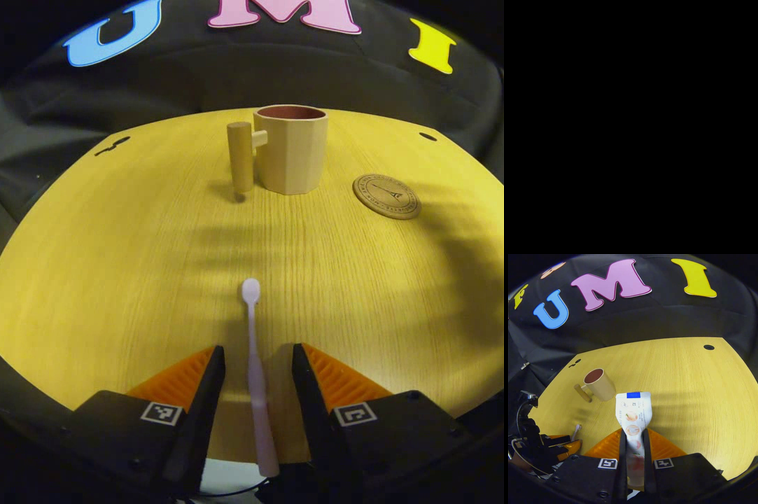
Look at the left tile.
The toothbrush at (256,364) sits 13 centimetres from the camera.
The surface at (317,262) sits 18 centimetres from the camera.
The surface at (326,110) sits 46 centimetres from the camera.
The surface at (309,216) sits 21 centimetres from the camera.
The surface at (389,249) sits 18 centimetres from the camera.
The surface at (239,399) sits 12 centimetres from the camera.
